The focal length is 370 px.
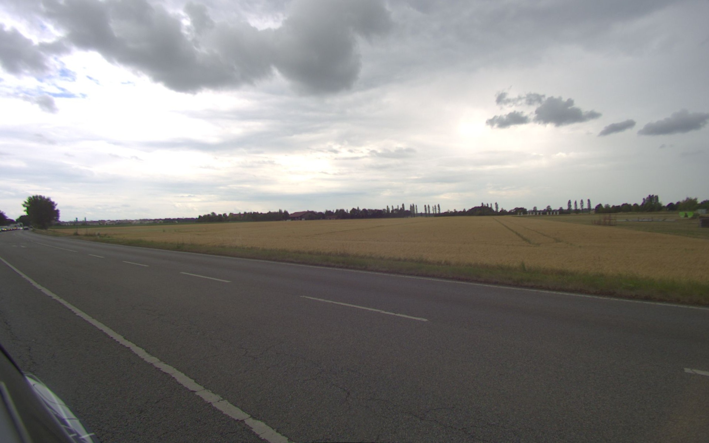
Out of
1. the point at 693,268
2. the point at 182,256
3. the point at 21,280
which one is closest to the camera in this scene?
the point at 21,280

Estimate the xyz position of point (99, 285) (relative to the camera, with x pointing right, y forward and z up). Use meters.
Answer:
(-6.30, 9.30, -1.60)

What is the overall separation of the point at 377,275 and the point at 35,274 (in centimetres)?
1104

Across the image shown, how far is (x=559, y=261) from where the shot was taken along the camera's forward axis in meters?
13.0

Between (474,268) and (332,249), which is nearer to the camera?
(474,268)

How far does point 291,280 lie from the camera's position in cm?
973

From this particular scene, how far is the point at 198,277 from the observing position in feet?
35.5

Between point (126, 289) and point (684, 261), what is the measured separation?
17684 millimetres

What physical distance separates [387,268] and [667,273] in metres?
7.96

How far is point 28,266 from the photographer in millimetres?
14417

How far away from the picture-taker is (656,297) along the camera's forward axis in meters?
7.10

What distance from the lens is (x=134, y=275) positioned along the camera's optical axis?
36.8 feet

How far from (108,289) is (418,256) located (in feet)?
37.2

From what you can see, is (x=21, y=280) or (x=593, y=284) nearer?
(x=593, y=284)

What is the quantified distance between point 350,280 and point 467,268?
378 centimetres

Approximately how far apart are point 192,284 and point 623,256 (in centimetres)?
1597

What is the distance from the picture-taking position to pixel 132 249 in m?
24.9

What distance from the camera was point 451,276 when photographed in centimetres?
1003

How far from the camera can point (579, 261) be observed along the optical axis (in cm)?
1314

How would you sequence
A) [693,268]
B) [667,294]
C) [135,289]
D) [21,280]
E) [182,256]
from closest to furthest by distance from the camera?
[667,294] → [135,289] → [21,280] → [693,268] → [182,256]

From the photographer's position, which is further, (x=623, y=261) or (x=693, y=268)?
(x=623, y=261)

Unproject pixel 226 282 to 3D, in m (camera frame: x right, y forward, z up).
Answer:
(-3.21, 9.65, -1.60)

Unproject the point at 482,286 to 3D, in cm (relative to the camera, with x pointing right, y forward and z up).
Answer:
(317, 877, -153)
